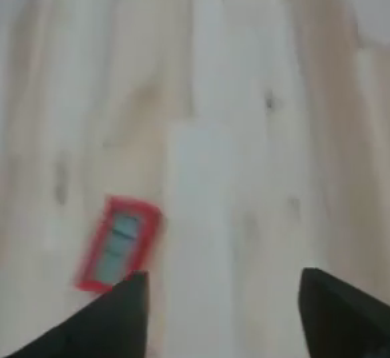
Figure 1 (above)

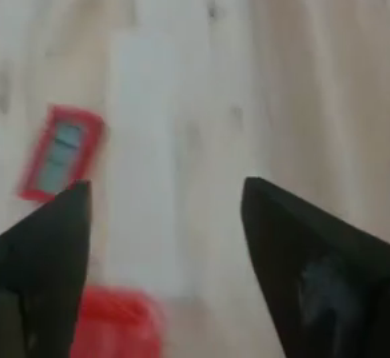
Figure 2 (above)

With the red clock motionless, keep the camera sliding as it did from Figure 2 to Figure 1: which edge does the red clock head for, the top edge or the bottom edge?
the bottom edge
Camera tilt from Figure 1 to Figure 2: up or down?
down
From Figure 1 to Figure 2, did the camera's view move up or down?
down
